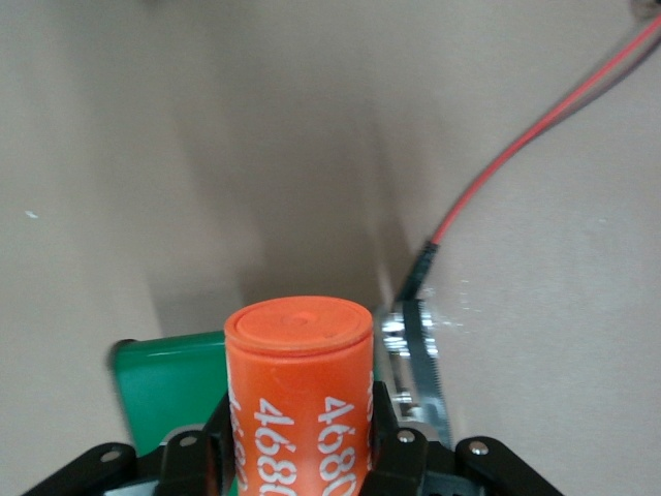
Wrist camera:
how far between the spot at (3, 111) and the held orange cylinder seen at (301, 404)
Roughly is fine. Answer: 0.33 m
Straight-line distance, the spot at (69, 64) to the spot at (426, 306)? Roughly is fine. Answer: 0.29 m
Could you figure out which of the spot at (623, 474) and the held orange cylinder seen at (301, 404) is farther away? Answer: the spot at (623, 474)
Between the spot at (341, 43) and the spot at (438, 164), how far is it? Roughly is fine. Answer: 0.09 m
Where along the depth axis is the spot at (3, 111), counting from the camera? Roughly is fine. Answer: 0.29 m
